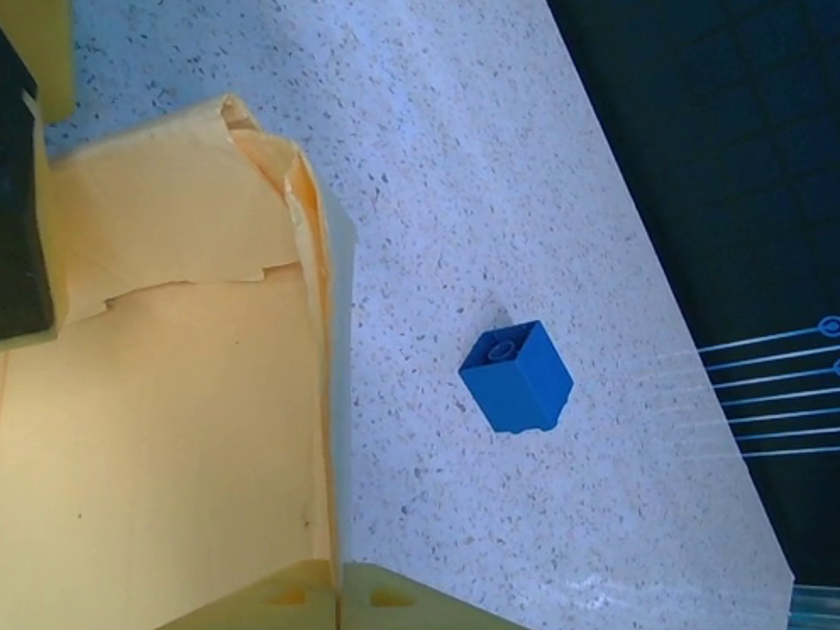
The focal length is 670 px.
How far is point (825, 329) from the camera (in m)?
0.487
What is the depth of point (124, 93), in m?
0.215
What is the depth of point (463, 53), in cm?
36.4
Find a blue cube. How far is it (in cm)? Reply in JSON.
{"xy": [515, 373], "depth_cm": 29.0}
